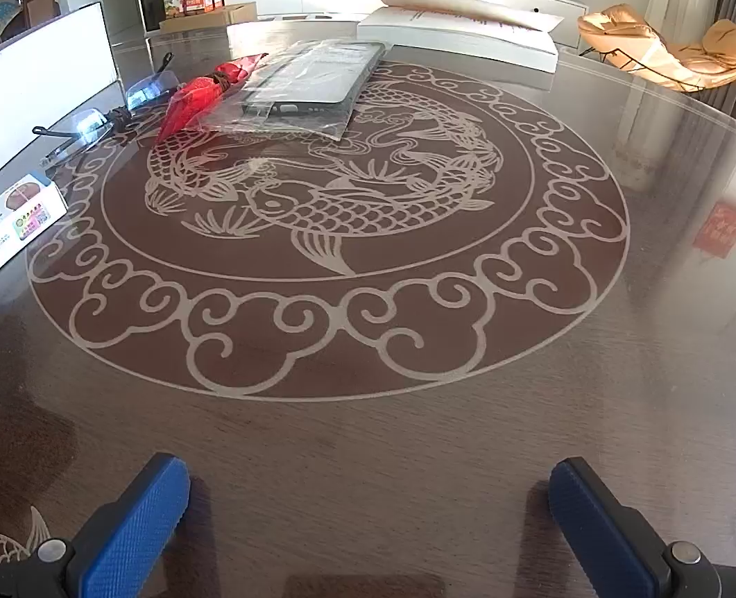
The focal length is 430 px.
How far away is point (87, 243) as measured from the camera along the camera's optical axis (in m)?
0.181

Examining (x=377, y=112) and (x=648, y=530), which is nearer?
(x=648, y=530)

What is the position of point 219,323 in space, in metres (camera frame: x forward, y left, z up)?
(0.148, 0.054, -0.008)

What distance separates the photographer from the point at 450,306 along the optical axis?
0.153m

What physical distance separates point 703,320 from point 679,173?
0.157 meters

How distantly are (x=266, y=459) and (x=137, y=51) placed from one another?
61.9cm

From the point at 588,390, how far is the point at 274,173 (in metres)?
0.177

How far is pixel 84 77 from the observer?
0.327m

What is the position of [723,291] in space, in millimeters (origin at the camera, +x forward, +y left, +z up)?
(166, -186, 9)

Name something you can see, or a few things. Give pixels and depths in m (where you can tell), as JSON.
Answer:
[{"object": "table", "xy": [705, 415], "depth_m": 0.121}, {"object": "white flat box", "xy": [456, 34], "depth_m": 0.366}, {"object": "clear bag", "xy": [311, 82]}, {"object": "red packet", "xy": [200, 100], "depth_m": 0.245}]

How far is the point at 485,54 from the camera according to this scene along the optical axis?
371 millimetres

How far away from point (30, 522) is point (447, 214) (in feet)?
0.684

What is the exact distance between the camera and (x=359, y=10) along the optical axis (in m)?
2.364

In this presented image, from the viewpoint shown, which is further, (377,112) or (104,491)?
(377,112)

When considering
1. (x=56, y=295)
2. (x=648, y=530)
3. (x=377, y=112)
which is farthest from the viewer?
(x=377, y=112)

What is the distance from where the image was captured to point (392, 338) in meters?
0.144

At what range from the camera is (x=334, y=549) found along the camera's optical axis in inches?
3.86

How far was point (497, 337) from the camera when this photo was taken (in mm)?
144
